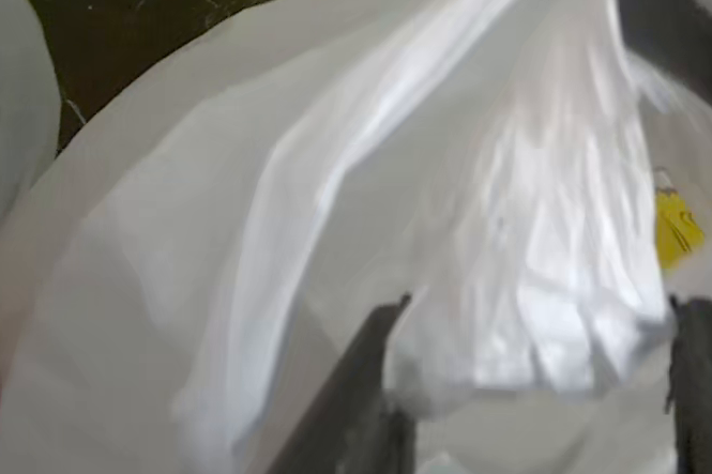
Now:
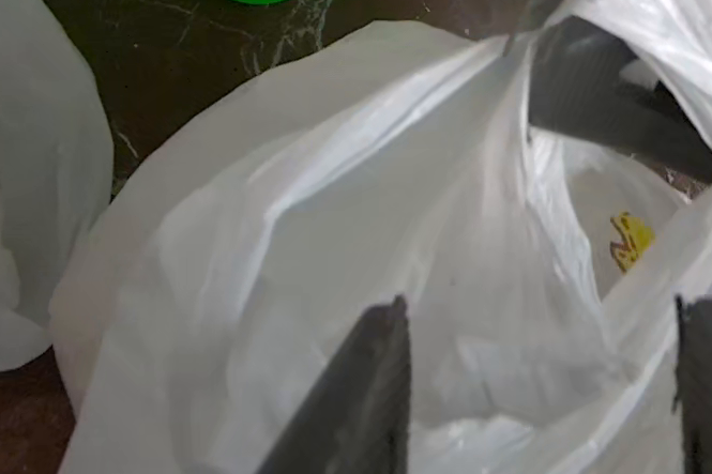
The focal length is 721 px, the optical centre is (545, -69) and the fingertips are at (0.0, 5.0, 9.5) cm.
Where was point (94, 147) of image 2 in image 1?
[39, 102]
